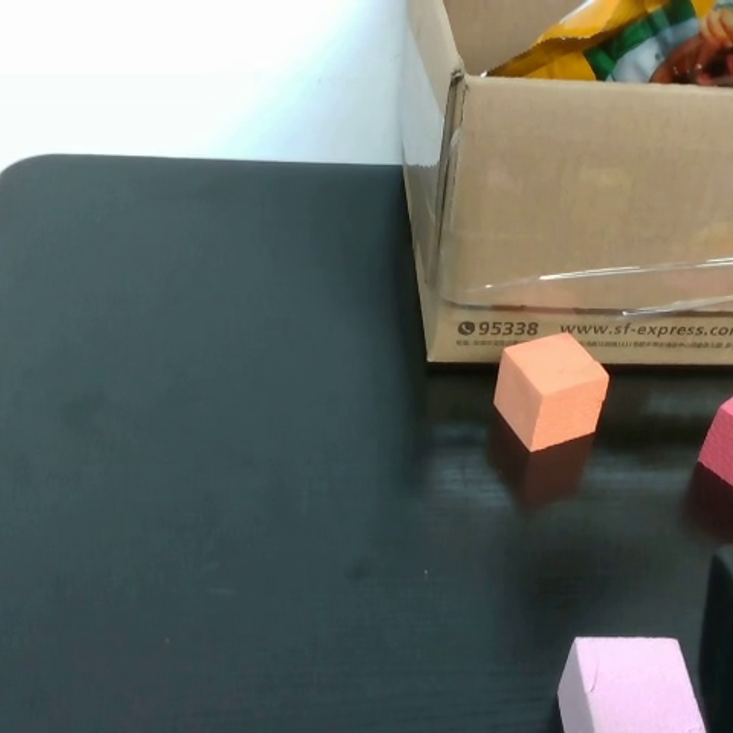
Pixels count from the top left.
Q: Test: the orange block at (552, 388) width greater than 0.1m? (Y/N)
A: N
